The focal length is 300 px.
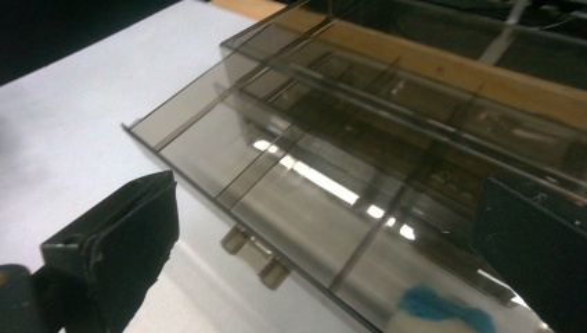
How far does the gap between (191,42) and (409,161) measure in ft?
1.224

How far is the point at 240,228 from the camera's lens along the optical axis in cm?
14.0

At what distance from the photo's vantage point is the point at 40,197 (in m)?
0.267

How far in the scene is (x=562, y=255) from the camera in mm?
62

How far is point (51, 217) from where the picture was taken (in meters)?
0.253

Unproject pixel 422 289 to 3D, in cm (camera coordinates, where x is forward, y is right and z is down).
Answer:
(17.4, 7.5, 7.1)

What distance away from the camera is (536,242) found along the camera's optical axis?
0.222ft

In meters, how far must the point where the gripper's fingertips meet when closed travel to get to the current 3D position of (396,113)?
0.071

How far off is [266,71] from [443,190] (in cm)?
12.9

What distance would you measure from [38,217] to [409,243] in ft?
0.992

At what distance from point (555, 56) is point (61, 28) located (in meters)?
0.657

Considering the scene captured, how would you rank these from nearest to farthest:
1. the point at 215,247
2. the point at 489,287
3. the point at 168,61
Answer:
the point at 489,287 < the point at 215,247 < the point at 168,61

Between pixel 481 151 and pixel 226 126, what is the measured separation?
23.3cm

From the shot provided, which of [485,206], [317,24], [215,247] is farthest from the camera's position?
[317,24]

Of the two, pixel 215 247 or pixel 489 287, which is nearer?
pixel 489 287

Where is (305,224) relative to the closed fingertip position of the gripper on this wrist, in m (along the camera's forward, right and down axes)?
(0.121, 0.001, 0.038)

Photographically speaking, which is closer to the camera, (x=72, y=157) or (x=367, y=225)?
(x=367, y=225)

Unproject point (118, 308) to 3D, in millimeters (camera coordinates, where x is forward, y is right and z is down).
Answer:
(61, -36, 29)

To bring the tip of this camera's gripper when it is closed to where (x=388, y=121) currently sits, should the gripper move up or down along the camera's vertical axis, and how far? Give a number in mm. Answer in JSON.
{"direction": "up", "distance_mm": 30}

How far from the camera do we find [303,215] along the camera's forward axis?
23.8 centimetres

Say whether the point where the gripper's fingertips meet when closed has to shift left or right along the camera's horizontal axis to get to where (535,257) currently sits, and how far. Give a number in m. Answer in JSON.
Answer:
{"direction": "right", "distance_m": 0.047}

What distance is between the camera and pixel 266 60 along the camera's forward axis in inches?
7.69

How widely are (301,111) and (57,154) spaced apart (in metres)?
0.263

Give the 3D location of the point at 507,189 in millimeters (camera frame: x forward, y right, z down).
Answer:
(74, 53, 6)

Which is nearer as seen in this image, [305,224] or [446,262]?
[446,262]

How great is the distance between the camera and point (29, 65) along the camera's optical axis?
1.527 feet

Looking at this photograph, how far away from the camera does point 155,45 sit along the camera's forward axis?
16.83 inches
